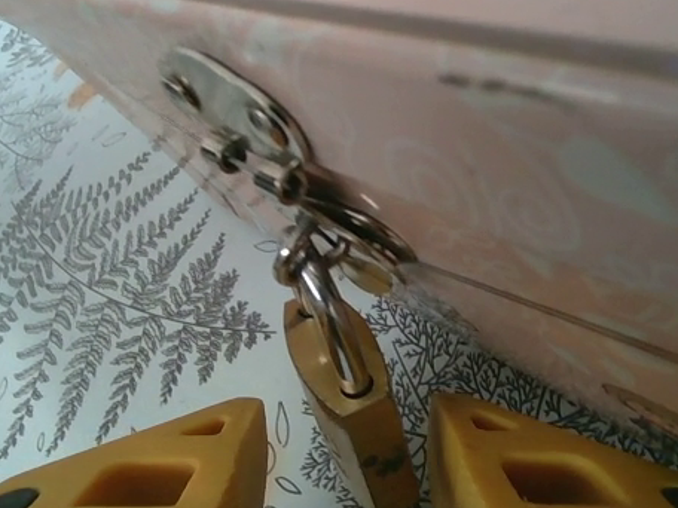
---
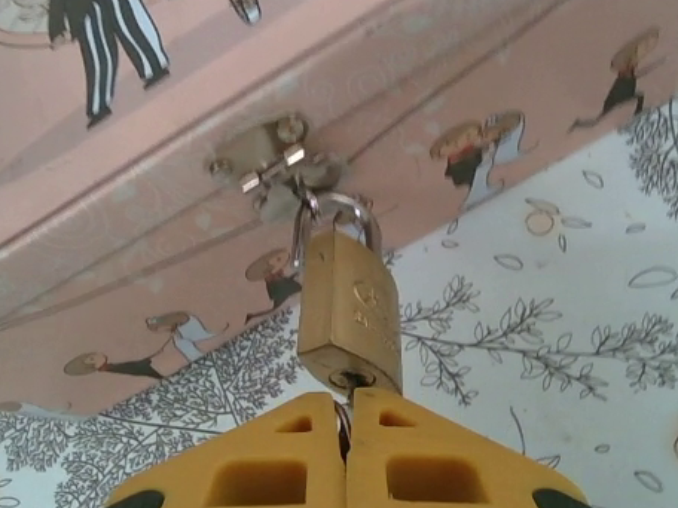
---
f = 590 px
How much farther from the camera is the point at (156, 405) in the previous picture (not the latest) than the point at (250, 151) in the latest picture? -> 3.4cm
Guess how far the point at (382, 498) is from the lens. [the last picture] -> 6.4cm
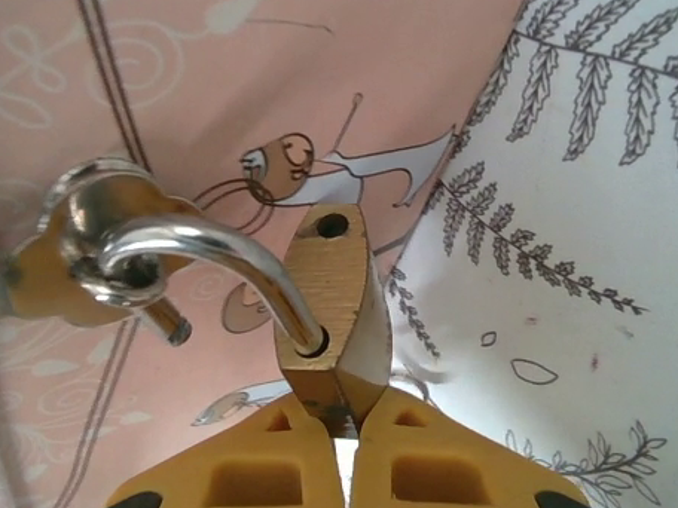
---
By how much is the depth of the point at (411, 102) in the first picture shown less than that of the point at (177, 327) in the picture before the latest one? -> 12.8cm
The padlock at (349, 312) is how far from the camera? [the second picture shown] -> 9.5cm
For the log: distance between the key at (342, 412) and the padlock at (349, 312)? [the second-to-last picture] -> 1.6cm
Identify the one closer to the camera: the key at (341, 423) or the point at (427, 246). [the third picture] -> The key at (341, 423)
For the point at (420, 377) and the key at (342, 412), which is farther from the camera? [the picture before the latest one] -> The point at (420, 377)
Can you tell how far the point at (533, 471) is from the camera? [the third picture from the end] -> 7.4cm
